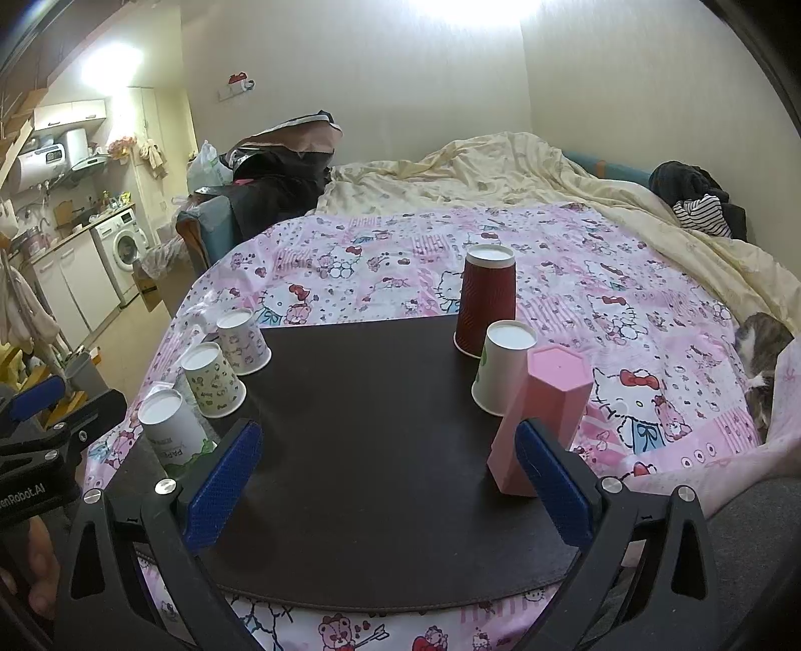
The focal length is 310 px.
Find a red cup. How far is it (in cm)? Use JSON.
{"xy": [488, 279], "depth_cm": 33.3}
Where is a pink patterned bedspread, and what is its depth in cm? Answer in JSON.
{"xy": [585, 286], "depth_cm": 47.9}
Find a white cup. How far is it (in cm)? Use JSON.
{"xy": [507, 342], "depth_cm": 27.6}
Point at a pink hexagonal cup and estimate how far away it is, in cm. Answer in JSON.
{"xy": [554, 385], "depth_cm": 16.6}
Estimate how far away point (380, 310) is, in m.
0.510
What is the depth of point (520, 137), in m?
1.304
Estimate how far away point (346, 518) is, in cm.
22.5
